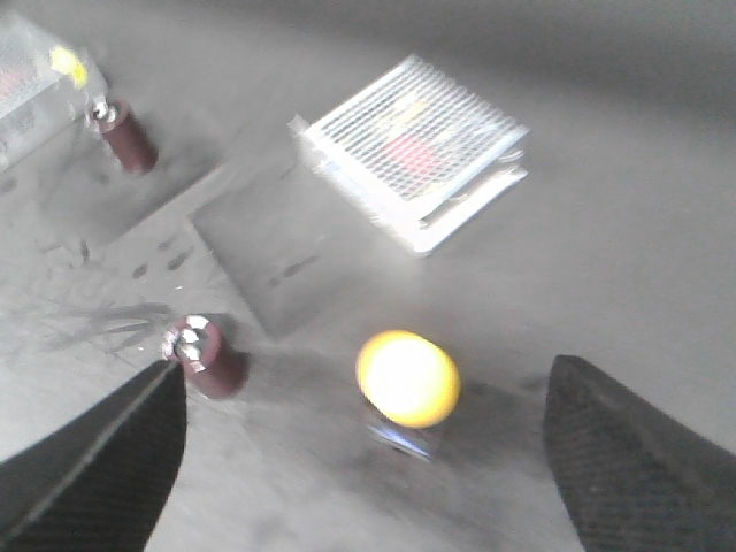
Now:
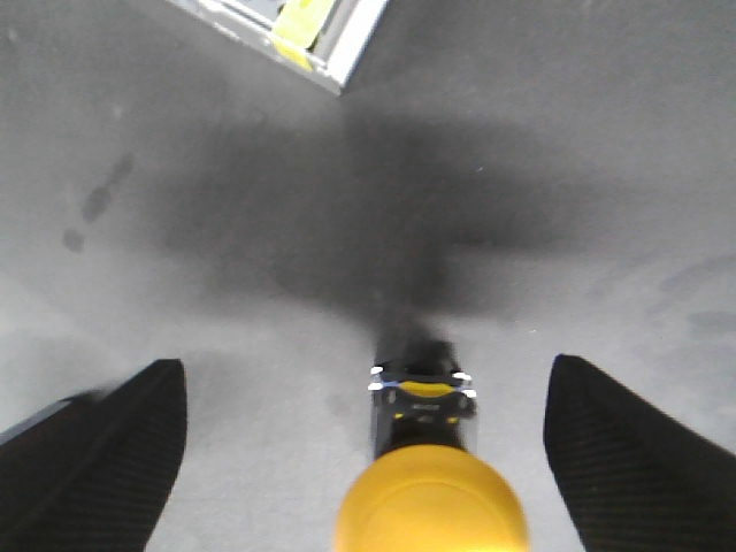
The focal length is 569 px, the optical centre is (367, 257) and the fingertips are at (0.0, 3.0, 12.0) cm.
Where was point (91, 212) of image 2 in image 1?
[288, 273]
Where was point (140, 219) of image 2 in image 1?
[309, 282]
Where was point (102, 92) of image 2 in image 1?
[316, 229]
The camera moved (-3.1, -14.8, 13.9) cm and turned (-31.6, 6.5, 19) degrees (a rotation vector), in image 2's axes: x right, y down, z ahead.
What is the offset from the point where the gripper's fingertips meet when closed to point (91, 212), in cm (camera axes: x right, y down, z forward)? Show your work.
Match in image 1: (288, 273)
Lens distortion: small
With the camera's turn undone = (288, 273) rotated by (31.6, -6.5, -19) degrees = (157, -25)
Parallax in y = -25 - 212 = -237 px
Pixels from centre = -25 - 257 = -282 px
Depth = (focal length · move down - pixels from centre · move ahead) / parallax = (569 · (-14.8) - (-282) · 13.9) / (-237) = (-8421.2 - (-3919.8)) / (-237) = -4501.4 / (-237) = 19.0 cm
Right of the camera = (x - centre x) · depth / focal length = (91 - 367) · 19.0 / 569 = -9.2 cm
Down from the camera = (y - centre y) · depth / focal length = (212 - 257) · 19.0 / 569 = -1.5 cm
Offset = (right, down, depth) - fingertips = (-9.2, -1.5, 19.0) - (0.0, 3.0, 12.0) = (-9.2, -4.5, 7.0) cm
Between the fingers? no
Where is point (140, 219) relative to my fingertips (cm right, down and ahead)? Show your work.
Match in image 1: (309, 282)
Lens distortion: small
With the camera's turn undone = (309, 282) rotated by (31.6, -6.5, -19) degrees = (185, -22)
Parallax in y = -22 - 219 = -241 px
Pixels from centre = -22 - 257 = -279 px
Depth = (focal length · move down - pixels from centre · move ahead) / parallax = (569 · (-14.8) - (-279) · 13.9) / (-241) = (-8421.2 - (-3878.1)) / (-241) = -4543.1 / (-241) = 18.9 cm
Right of the camera = (x - centre x) · depth / focal length = (140 - 367) · 18.9 / 569 = -7.5 cm
Down from the camera = (y - centre y) · depth / focal length = (219 - 257) · 18.9 / 569 = -1.3 cm
Offset = (right, down, depth) - fingertips = (-7.5, -1.3, 18.9) - (0.0, 3.0, 12.0) = (-7.5, -4.3, 6.9) cm
Between the fingers? no
